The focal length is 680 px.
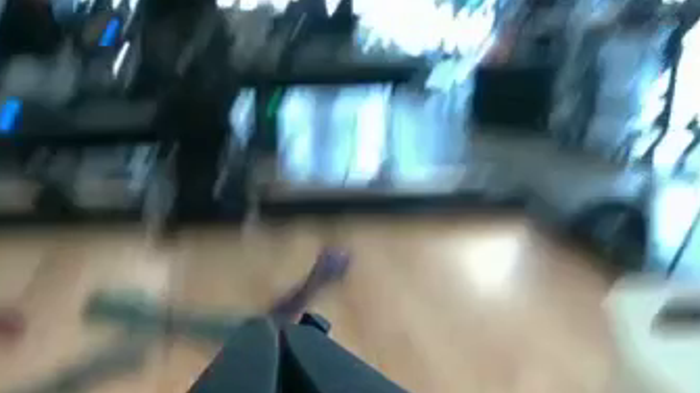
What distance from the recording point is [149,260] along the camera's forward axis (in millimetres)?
631

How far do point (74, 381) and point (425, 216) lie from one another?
1.491 feet

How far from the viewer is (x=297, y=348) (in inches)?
3.61

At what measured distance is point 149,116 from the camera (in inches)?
28.06

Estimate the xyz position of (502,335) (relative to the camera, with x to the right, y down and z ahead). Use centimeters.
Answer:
(10.9, 10.4, 53.0)

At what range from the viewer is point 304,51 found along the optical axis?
43.55 inches

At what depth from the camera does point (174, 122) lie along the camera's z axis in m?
0.713

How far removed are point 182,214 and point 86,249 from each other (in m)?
0.115

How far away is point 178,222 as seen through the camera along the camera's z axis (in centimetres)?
72.2

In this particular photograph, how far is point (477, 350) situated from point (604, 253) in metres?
0.221

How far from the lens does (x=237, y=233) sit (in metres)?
0.709

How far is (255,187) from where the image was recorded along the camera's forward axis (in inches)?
30.67

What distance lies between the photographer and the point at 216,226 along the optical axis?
2.386 feet

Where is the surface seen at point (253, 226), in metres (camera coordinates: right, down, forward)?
(-0.106, 0.033, 0.732)

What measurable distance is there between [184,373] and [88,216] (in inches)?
13.00

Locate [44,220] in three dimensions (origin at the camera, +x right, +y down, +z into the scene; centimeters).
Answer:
(-33.7, 2.6, 70.5)

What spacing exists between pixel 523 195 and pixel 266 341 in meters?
0.752

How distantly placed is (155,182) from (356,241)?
0.237m
